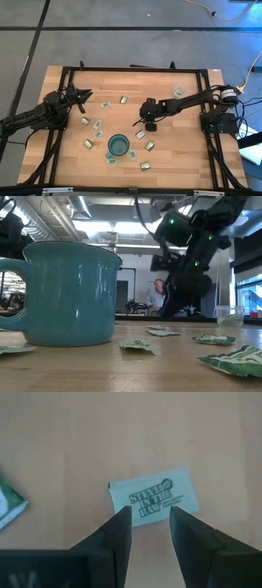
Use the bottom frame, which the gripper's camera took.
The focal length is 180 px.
distance left right from fingers to the pale green packet at (154, 497), in centimeters?
right by 0.4
How far in the gripper's pointing direction does the pale green packet at (154, 497) lie beyond the fingertips, in centimeters?
1.6
The pale green packet at (154, 497): how far above or below the gripper axis, as the wrist camera sees it, in centimeters?
up by 0.8
